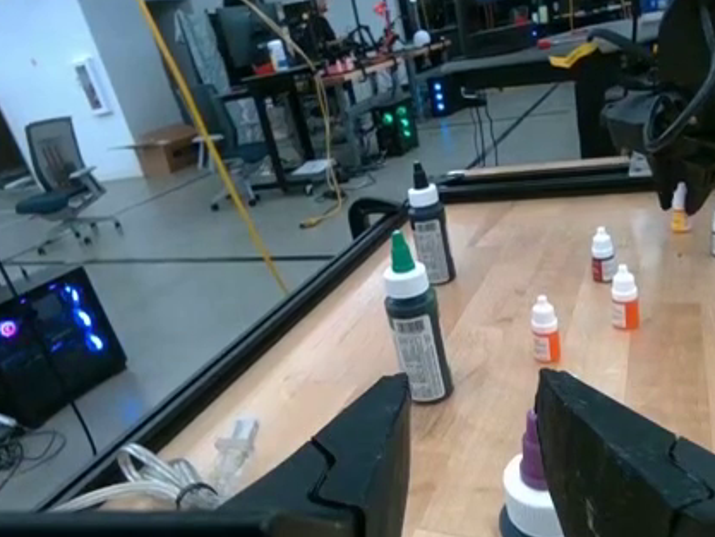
please estimate depth for the purple-capped bottle near (530, 489)
(in meters) Roughly is fine.
about 0.2 m
Tell me which of the surface at (19, 50) and the surface at (378, 235) is more distant from the lens.
the surface at (19, 50)
Say whether the surface at (192, 16) is located less than 2.6 m from the camera that shot this. Answer yes or no.
no
What's the distance to the surface at (463, 28) from the camera position, in meters? Roughly is fine.
about 1.2 m
Give me the range from the camera to the surface at (91, 359). (in meters) Roughly is fine.
about 2.4 m
